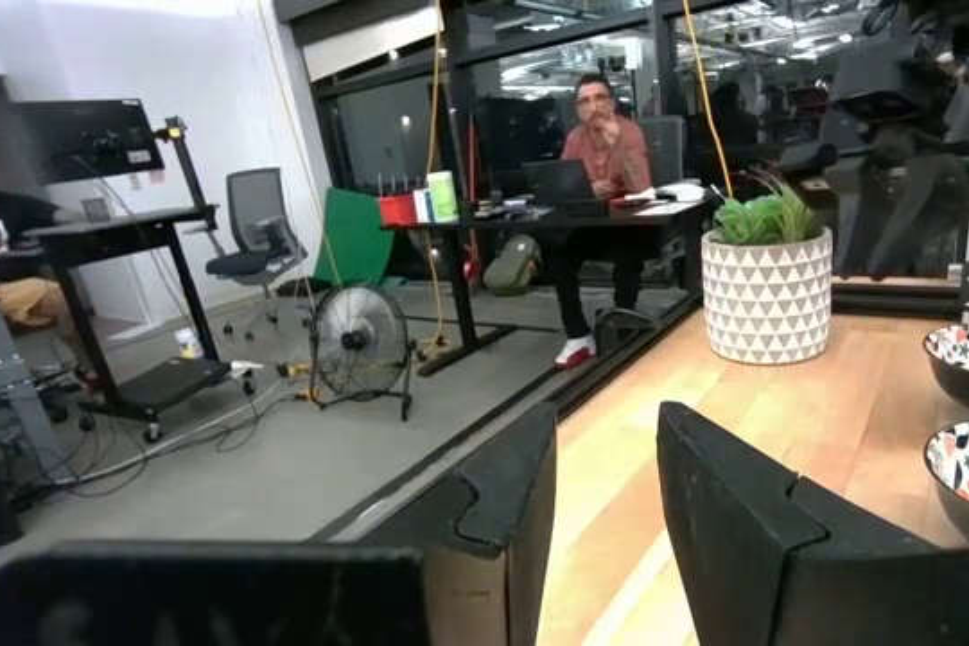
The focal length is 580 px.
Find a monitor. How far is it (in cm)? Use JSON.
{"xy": [92, 140], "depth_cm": 260.4}
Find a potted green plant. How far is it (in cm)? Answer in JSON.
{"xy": [765, 248], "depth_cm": 56.6}
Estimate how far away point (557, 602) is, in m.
0.340
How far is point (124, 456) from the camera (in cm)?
244.6
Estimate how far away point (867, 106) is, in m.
0.380
